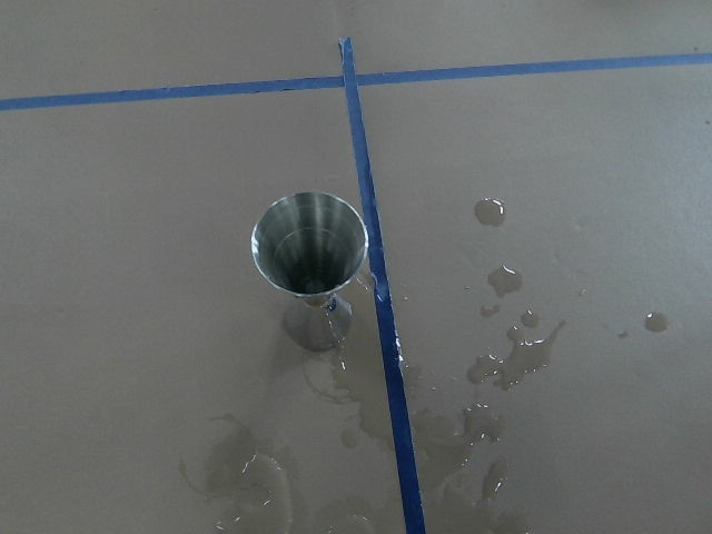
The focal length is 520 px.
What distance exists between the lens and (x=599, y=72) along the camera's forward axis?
39.9 cm

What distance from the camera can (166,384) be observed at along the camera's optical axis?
302mm

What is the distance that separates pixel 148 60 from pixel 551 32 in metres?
0.31

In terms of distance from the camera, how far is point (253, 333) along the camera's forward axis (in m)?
0.32

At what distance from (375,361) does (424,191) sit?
122 mm

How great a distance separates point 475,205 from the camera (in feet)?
1.16

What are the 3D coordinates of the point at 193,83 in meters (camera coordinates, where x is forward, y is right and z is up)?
(0.379, -0.120, 0.136)

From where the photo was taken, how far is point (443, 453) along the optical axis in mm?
296

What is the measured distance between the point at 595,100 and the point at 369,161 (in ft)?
0.59

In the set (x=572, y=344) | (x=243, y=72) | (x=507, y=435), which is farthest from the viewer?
(x=243, y=72)

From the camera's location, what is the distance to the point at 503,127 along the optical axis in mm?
377

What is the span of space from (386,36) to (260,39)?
9.7cm

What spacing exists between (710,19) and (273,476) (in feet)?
1.60

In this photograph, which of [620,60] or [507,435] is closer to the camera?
[507,435]

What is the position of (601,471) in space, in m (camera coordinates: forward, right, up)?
(0.296, 0.140, -0.115)

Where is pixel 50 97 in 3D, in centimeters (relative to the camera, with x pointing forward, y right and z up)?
(36.9, -21.9, 12.4)

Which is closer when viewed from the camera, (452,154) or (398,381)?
(398,381)

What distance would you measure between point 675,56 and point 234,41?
0.35 meters

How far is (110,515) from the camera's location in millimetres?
277

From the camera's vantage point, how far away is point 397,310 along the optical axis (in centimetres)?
32.4

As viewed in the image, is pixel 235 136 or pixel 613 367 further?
pixel 235 136

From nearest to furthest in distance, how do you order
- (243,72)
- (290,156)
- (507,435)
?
(507,435) < (290,156) < (243,72)

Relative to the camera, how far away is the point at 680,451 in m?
0.30
